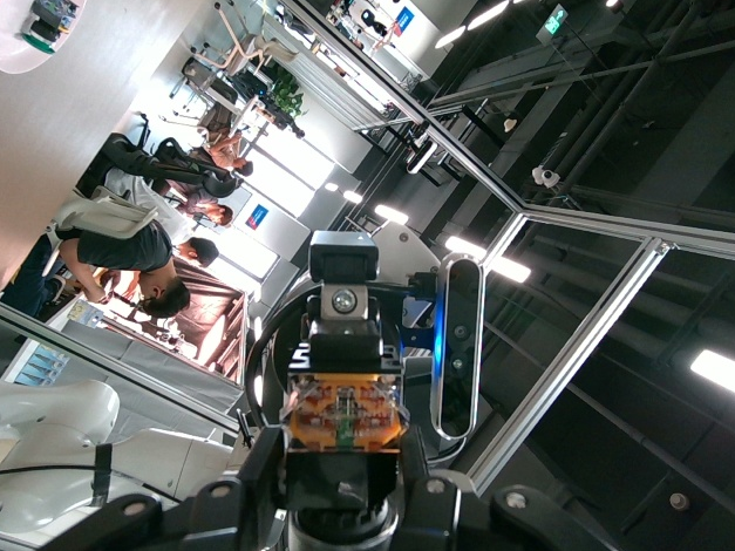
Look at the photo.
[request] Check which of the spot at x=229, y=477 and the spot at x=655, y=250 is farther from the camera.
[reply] spot at x=655, y=250
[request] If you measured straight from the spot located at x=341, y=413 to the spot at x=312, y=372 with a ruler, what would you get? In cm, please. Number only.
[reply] 1.8
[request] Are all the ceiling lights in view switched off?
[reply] No, several are lit.
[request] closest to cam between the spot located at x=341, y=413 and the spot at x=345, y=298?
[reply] spot located at x=341, y=413
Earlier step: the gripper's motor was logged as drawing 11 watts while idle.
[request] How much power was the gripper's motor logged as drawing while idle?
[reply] It was logged as drawing 11 watts.
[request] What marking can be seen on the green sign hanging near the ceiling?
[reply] A white exit-style symbol.
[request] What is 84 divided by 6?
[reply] 14
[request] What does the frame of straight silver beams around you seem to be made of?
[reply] Metal, probably aluminium.
